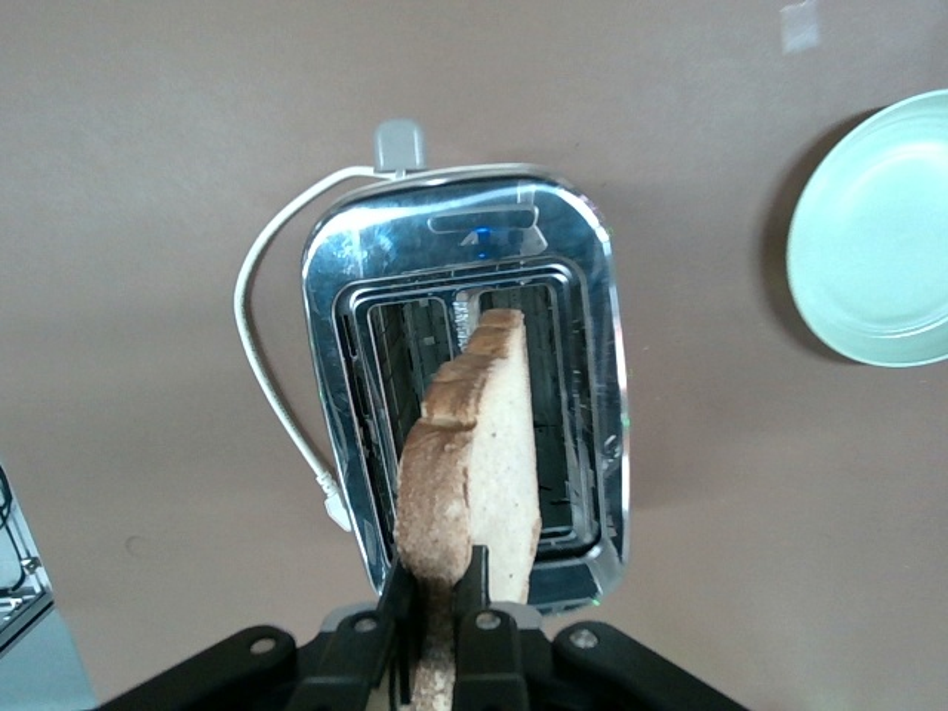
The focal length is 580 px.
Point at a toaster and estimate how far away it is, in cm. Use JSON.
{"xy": [412, 255], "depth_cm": 26.3}
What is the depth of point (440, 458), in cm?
14.5
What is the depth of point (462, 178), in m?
0.26
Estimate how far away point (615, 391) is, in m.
0.28
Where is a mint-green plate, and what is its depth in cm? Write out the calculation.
Location: (867, 251)
Endpoints: (868, 119), (868, 362)
Apparent size = 362 − 119 = 243 px
True size ≈ 18.1 cm
Depth = focal length × true size ÷ apparent size = 580 × 18.1 ÷ 243 = 43.2 cm
